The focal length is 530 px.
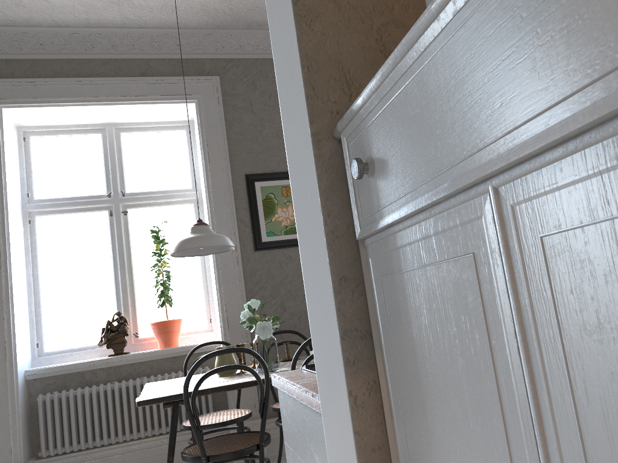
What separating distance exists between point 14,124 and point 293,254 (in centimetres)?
236

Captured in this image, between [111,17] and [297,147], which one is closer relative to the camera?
[297,147]

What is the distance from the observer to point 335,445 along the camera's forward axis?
83 cm

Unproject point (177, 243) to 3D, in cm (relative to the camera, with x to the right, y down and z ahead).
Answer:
(-87, 7, 300)

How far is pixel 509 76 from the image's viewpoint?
40cm

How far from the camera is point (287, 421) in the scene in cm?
150

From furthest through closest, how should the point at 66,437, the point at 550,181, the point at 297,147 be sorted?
the point at 66,437
the point at 297,147
the point at 550,181

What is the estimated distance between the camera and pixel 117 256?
4.22m

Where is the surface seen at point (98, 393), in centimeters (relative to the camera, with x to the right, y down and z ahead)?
(-169, 118, 387)

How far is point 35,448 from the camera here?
370 cm

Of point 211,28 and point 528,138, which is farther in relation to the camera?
point 211,28

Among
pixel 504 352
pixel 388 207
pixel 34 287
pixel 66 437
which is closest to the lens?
pixel 504 352

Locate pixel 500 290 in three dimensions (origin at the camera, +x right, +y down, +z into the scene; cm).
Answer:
(14, 5, 45)

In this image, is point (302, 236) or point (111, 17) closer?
point (302, 236)

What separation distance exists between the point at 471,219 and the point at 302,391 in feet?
2.81

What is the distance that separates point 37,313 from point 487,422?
4.26 metres

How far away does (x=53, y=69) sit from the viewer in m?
3.97

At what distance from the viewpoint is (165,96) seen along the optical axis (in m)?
4.13

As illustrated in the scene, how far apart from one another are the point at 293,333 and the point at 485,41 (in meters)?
3.67

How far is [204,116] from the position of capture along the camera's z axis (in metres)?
4.19

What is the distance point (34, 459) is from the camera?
3.63 meters

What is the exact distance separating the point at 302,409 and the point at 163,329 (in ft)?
9.77

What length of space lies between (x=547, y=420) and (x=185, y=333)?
4.15 meters
